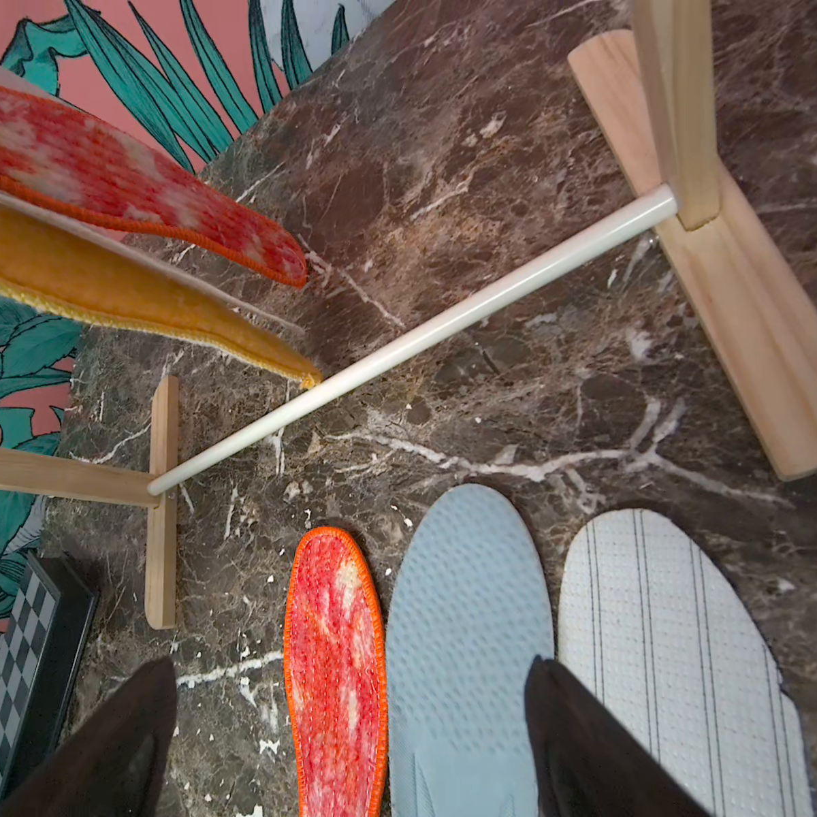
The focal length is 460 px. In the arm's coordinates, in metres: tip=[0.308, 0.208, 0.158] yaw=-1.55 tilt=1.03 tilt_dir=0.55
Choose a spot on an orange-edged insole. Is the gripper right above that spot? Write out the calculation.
Orange-edged insole: at (335, 670)
Going straight down, the gripper lands at: (563, 645)
Offset right in the image ~ -0.126 m
Offset up in the image ~ -0.018 m
Image right, in the arm's axes = (cos(yaw), sin(yaw)) = (cos(-1.55), sin(-1.55)) = (0.021, -1.000)
Image up, in the arm's axes = (-sin(yaw), cos(yaw)) = (1.000, 0.021)
Move = offset right * image right + offset up * image up = -0.126 * (0.021, -1.000) + (-0.018) * (1.000, 0.021) = (-0.021, 0.126) m
New position = tip + move = (0.308, 0.208) + (-0.021, 0.126) = (0.287, 0.334) m
Length of the move = sqrt((-0.021)**2 + 0.126**2) = 0.128 m
Lined up (within 0.02 m)? 0.128 >= 0.02, so no
